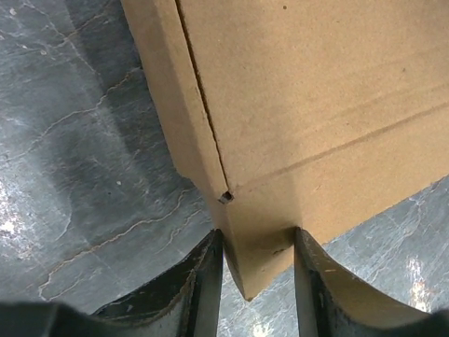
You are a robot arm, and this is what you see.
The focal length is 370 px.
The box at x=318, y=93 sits 6.2 centimetres from the gripper's fingertips.
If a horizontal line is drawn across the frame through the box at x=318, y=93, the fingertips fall below it.
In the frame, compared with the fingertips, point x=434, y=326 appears lower.
